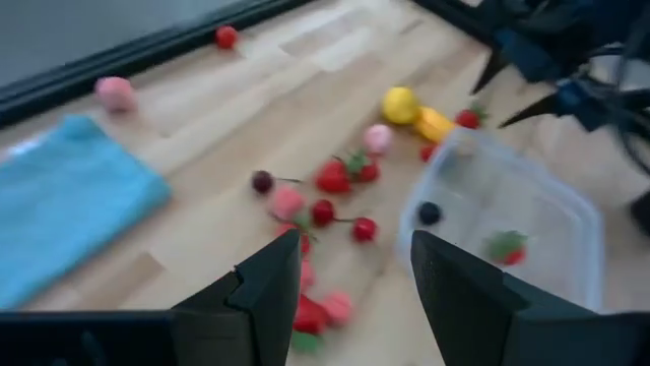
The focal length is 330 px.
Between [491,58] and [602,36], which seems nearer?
[602,36]

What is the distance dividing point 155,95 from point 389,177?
280 millimetres

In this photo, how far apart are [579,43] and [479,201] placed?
183 mm

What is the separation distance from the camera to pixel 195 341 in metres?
0.039

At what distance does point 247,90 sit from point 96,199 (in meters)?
0.205

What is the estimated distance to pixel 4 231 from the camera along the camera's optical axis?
250mm

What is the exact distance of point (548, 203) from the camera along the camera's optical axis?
1.372ft

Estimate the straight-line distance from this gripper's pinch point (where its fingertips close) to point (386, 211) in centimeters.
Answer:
25.0

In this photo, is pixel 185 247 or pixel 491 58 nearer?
pixel 185 247

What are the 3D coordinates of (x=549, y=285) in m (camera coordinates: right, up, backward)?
(0.237, -0.104, -0.348)

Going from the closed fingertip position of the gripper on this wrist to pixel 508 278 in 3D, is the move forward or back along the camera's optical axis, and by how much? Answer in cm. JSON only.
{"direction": "back", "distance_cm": 3.8}

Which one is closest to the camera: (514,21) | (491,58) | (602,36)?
(602,36)

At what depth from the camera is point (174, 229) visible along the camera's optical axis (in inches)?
11.44

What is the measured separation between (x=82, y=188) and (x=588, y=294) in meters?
0.512

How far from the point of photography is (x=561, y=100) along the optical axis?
0.338 meters

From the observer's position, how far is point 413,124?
0.438m

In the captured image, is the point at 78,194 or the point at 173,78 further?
the point at 173,78

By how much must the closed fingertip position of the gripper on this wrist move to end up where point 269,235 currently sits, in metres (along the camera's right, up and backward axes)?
(-0.065, -0.026, -0.199)

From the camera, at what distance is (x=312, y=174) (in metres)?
0.358

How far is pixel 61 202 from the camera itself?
271 mm

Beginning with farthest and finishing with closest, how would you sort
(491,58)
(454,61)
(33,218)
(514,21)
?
1. (454,61)
2. (491,58)
3. (514,21)
4. (33,218)

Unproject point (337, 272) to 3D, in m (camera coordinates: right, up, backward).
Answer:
(0.009, -0.078, -0.303)

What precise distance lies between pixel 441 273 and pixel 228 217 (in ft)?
0.841

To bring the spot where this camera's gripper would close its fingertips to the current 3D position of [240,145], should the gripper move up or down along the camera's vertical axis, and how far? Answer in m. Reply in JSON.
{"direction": "up", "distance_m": 0.064}

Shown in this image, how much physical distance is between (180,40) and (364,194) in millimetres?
297

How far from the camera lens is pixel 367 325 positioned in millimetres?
283

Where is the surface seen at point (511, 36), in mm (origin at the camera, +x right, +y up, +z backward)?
(186, 154, -330)
